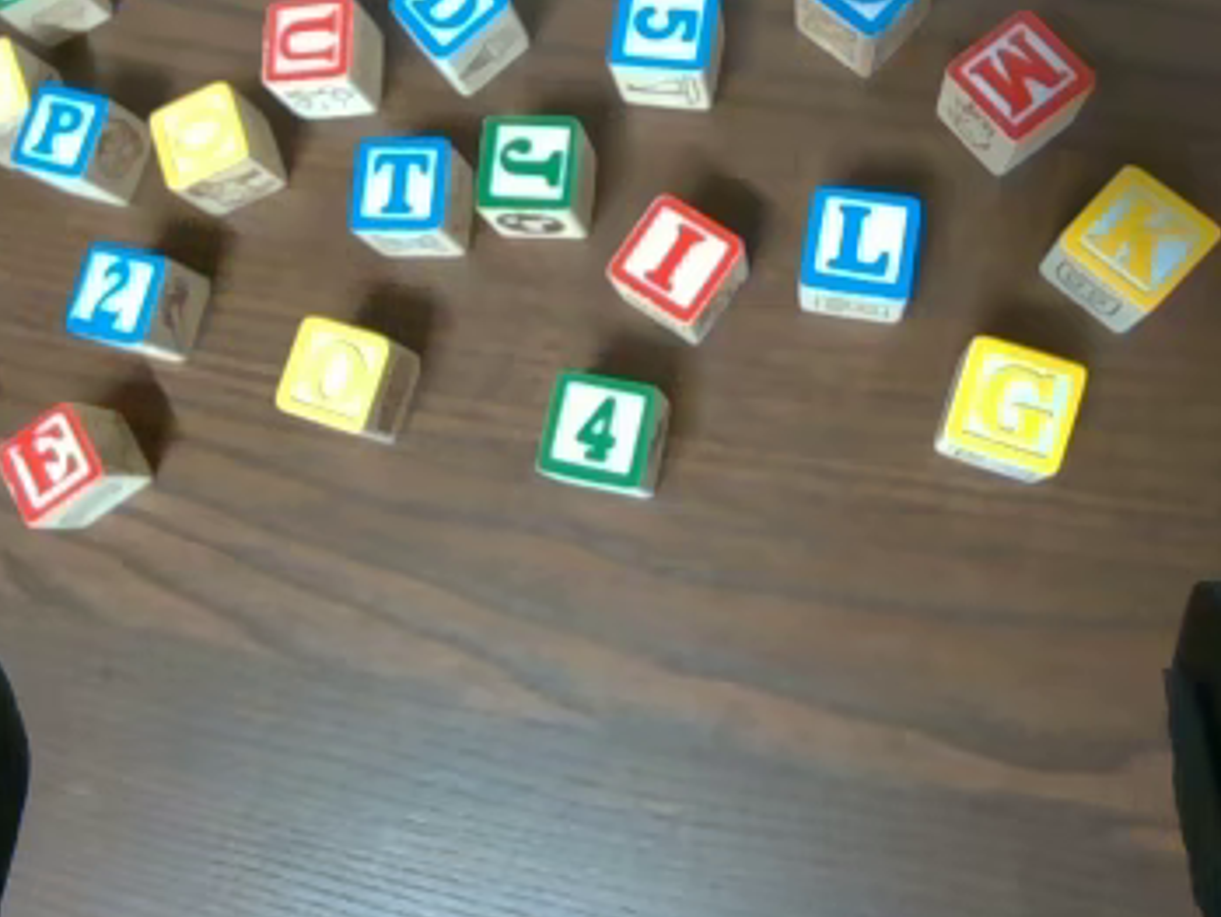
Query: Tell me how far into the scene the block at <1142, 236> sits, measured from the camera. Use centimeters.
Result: ~30.2 cm
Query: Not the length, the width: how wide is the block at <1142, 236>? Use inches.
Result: ~1.5 in
